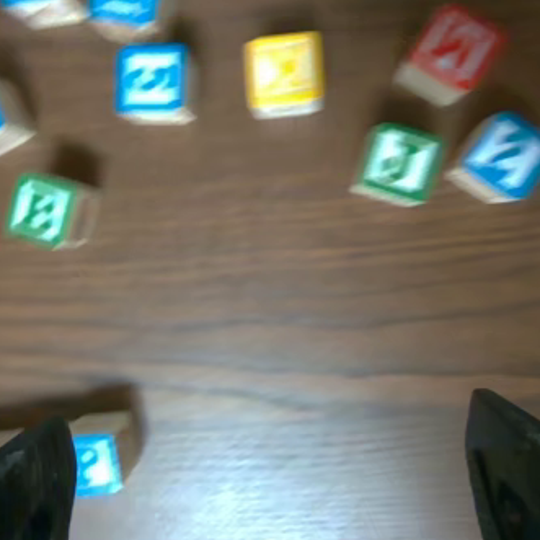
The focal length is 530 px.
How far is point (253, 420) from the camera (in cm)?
28.2
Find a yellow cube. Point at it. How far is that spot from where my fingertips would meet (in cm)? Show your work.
Where the fingertips would meet: at (252, 449), depth ≈ 9.5 cm
Yellow cube: at (283, 56), depth ≈ 23.9 cm
Ahead = object depth - fingertip depth = 23.9 - 9.5 = 14.4 cm
Right of the fingertips ≈ 1.3 cm
Down from the fingertips ≈ -12.4 cm
Total distance = √(ahead² + right² + down²) = √(14.4² + 1.3² + (-12.4)²) = 19.0 cm
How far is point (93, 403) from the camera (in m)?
0.29
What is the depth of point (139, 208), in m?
0.28
